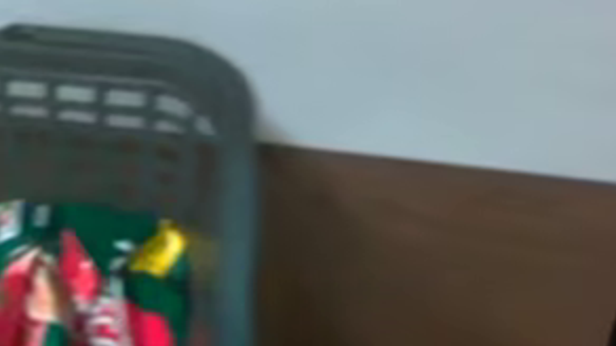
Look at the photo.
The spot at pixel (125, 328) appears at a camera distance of 47.4 cm.
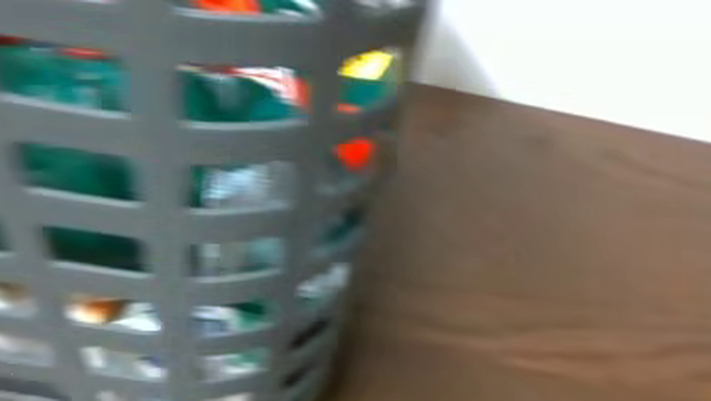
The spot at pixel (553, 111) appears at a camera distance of 59.3 cm.
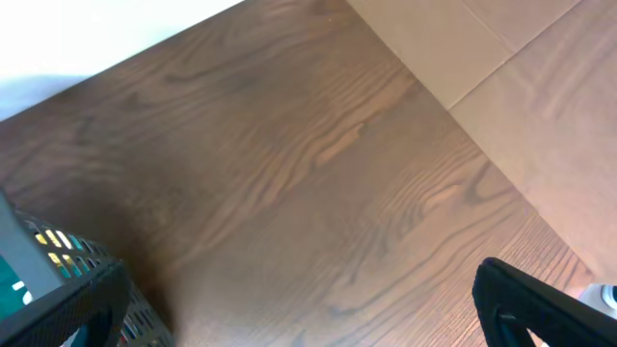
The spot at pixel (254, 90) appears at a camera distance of 55.8 cm.
